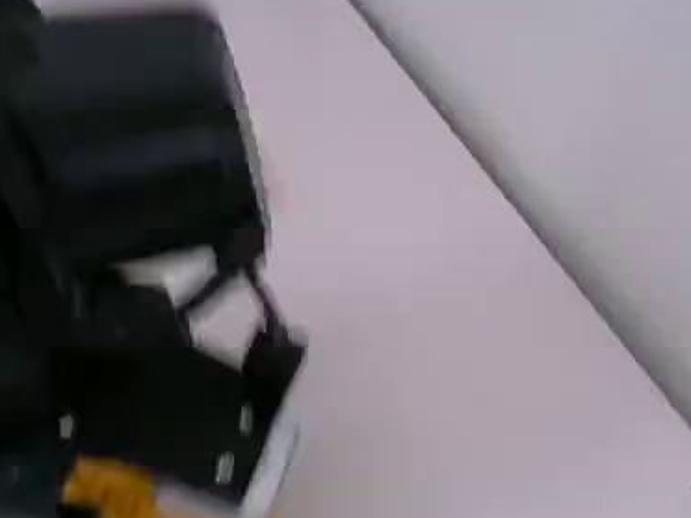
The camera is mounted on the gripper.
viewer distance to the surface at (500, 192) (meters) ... 0.602
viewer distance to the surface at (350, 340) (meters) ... 0.499
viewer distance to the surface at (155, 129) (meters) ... 0.185
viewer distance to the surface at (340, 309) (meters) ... 0.516
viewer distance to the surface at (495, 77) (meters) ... 0.607
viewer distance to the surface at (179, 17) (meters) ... 0.191
